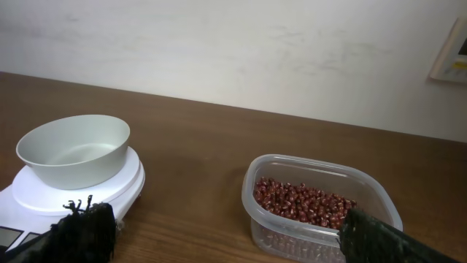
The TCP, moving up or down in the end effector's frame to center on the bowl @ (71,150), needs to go 9.0 cm down.
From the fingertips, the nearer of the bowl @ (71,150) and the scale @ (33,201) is the scale.
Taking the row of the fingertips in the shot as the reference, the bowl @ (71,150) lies above it.
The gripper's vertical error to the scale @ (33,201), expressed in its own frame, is 10.9 cm down.
